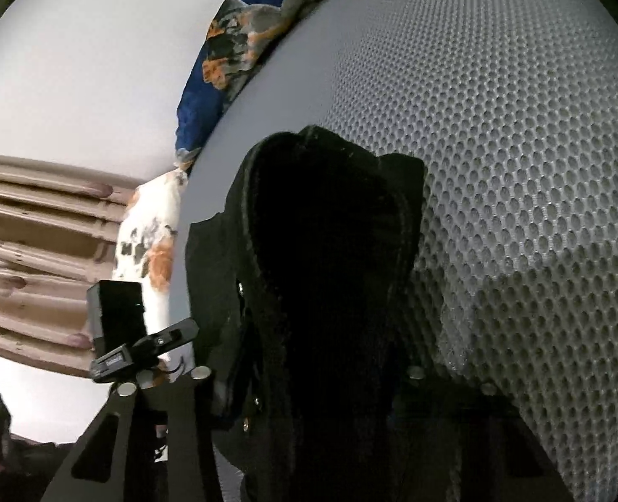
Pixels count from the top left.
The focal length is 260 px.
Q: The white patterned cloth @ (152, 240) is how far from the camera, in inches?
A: 28.4 in from the camera.
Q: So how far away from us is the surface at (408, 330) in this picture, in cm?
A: The camera is 10.3 cm from the surface at (408, 330).
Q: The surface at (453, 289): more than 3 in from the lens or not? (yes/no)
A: yes
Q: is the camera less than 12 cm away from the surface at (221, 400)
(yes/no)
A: yes
